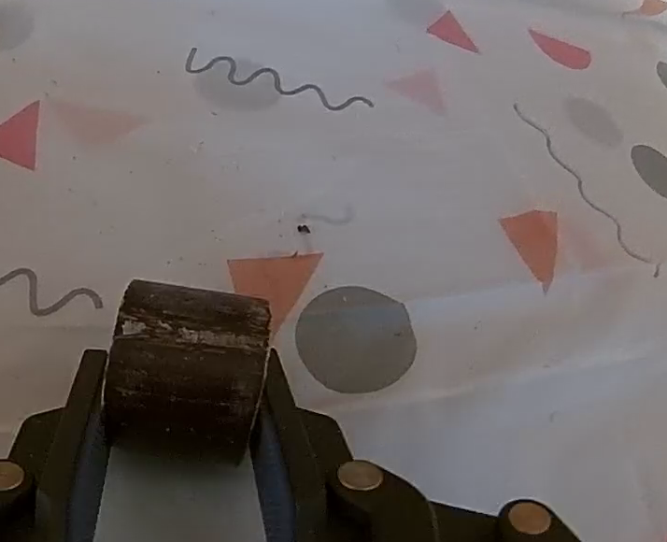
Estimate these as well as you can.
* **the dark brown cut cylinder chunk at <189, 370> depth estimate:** 9.9 centimeters.
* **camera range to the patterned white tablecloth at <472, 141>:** 19.5 centimeters.
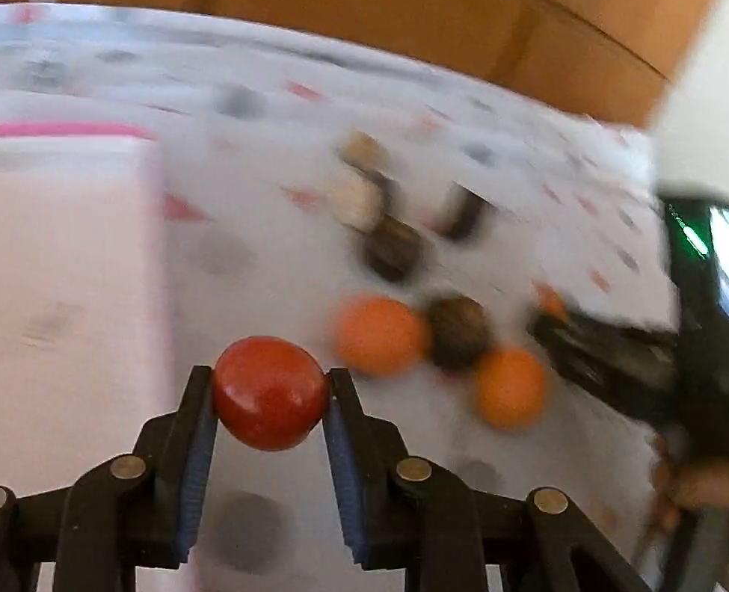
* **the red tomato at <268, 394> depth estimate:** 10.7 centimeters.
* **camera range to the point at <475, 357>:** 23.2 centimeters.
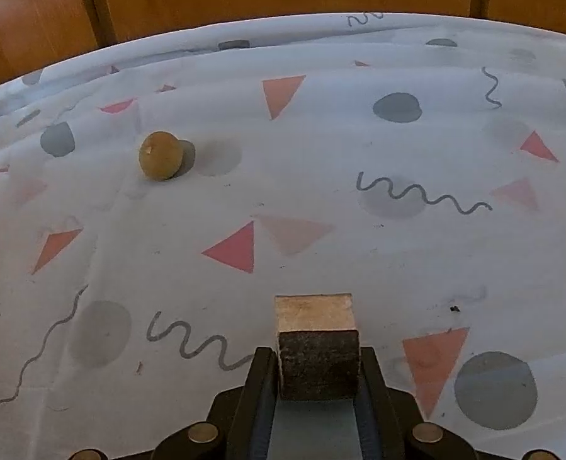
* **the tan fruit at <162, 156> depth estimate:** 20.1 centimeters.
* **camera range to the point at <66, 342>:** 14.1 centimeters.
